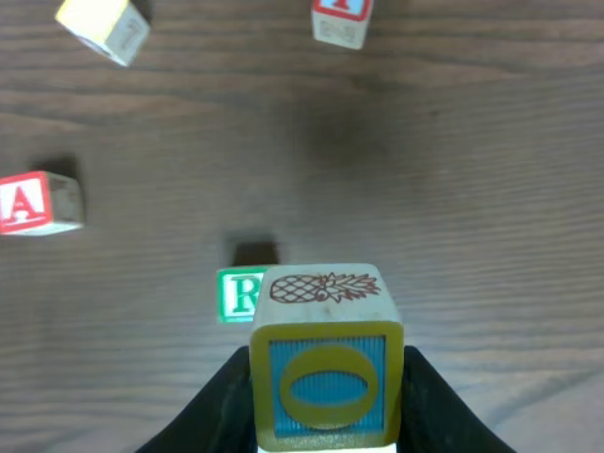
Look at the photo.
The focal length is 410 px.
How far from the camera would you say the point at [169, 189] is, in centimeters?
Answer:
About 25.2 centimeters from the camera.
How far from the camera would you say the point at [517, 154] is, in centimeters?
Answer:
About 24.0 centimeters from the camera.
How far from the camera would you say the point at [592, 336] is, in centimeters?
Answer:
About 23.1 centimeters from the camera.
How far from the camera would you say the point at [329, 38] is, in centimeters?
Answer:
About 24.5 centimeters from the camera.
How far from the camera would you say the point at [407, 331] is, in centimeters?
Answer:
About 23.8 centimeters from the camera.
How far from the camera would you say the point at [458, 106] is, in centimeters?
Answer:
About 24.3 centimeters from the camera.
